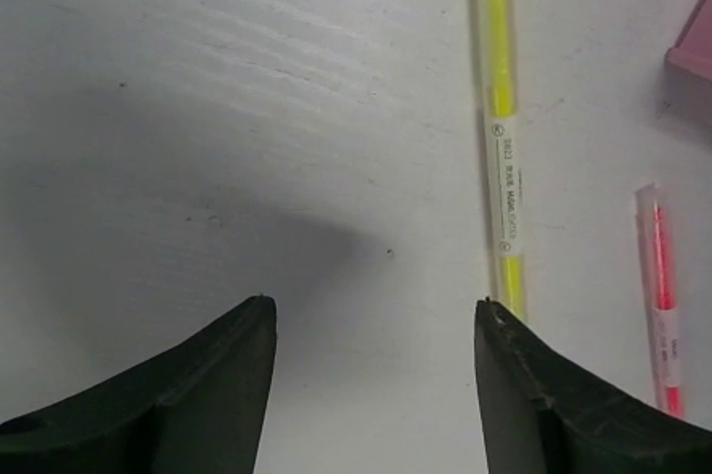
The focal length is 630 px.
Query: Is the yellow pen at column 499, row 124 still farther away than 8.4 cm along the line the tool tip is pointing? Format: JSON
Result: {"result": false}
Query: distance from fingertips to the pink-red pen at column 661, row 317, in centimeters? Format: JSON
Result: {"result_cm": 15.4}
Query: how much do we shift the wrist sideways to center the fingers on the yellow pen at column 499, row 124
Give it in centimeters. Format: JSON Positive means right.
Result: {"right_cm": 3.5}
